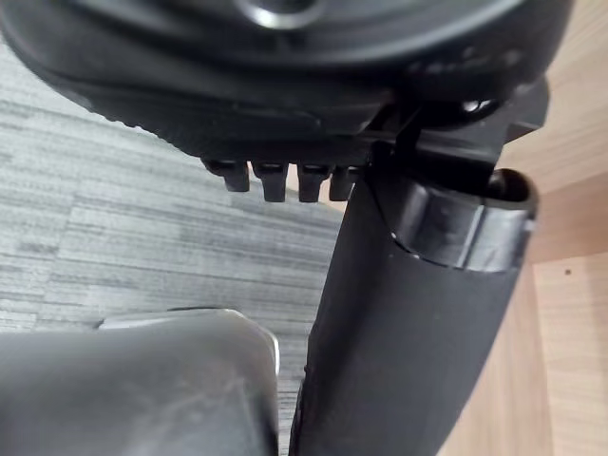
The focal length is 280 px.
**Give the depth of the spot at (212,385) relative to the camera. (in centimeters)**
~8 centimetres

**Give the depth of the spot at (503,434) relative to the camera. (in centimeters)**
~56 centimetres

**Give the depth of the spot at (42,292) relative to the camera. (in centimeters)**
~40 centimetres

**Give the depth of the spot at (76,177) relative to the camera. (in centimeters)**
~45 centimetres

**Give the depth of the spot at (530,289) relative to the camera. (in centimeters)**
~68 centimetres

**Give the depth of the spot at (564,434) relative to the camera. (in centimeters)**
~57 centimetres

